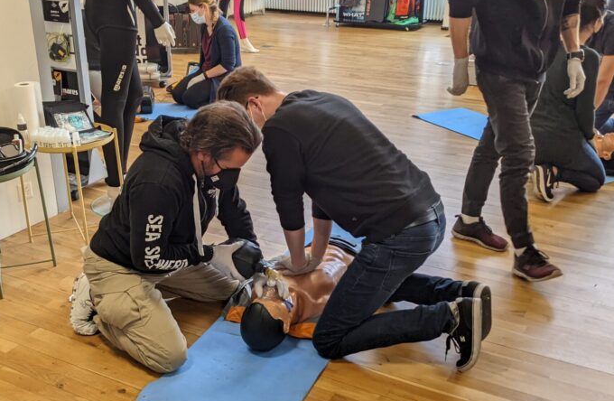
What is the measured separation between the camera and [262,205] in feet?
13.8

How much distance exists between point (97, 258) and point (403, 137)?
3.12 m

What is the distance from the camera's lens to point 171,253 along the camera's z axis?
8.64 ft

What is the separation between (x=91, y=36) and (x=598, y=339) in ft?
13.8

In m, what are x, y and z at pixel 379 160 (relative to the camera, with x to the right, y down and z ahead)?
(0.25, -0.14, 2.50)

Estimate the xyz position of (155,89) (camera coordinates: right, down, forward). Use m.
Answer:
(-1.50, -1.09, 6.92)

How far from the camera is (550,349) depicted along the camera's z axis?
113 inches

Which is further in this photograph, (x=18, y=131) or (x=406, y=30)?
(x=406, y=30)

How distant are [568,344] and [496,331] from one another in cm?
28

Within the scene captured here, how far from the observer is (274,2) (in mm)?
11338

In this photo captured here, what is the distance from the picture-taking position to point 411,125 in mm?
5684

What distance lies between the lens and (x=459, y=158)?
496 cm

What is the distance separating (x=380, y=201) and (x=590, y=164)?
2243 mm

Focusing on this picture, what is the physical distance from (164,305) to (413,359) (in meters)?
1.00

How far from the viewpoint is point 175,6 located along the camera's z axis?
27.9 ft

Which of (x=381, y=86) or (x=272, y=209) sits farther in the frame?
(x=381, y=86)

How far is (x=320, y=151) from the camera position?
96.8 inches

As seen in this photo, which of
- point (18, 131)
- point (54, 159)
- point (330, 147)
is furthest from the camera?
point (54, 159)

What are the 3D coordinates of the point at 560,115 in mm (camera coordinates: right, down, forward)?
(1449, -489, 4125)

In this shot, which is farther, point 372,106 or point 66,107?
point 372,106

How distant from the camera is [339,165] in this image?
2473 millimetres

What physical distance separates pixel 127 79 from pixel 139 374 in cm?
209

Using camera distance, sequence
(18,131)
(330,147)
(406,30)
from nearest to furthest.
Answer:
1. (330,147)
2. (18,131)
3. (406,30)
